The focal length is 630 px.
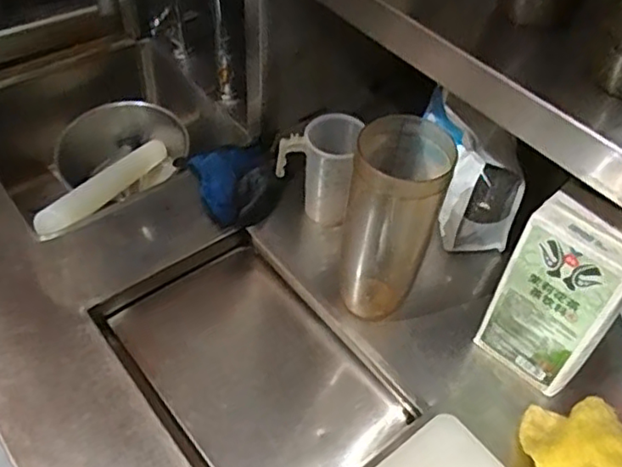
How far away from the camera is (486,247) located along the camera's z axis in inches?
30.17

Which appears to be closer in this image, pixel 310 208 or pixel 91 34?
pixel 310 208

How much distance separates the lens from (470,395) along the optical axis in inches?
26.39

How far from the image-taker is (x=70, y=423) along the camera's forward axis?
58.1 cm

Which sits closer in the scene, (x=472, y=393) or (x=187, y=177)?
(x=472, y=393)

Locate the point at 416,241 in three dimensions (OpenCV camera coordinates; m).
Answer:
(0.103, 0.008, 0.617)

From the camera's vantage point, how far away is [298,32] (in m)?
0.826

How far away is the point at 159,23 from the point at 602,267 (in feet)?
2.764

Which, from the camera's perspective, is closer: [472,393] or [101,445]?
[101,445]

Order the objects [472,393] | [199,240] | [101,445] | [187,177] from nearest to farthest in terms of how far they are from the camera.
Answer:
[101,445] < [472,393] < [199,240] < [187,177]

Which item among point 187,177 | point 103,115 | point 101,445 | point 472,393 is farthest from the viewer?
point 103,115

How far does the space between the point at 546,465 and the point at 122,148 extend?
0.858m

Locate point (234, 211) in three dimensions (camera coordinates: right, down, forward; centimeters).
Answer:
(-9.5, -2.7, 77.7)

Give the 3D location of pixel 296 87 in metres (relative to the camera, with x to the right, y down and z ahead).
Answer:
(-0.021, -0.211, 0.912)

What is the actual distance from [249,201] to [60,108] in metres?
0.512

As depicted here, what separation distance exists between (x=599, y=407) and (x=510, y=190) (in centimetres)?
25.4

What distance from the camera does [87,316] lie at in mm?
669

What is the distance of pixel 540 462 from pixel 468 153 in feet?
1.134

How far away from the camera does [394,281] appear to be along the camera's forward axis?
0.656 meters

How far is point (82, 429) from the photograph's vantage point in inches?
22.74

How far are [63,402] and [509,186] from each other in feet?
1.723

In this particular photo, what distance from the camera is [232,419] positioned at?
0.626 m

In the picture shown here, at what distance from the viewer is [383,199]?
569 millimetres
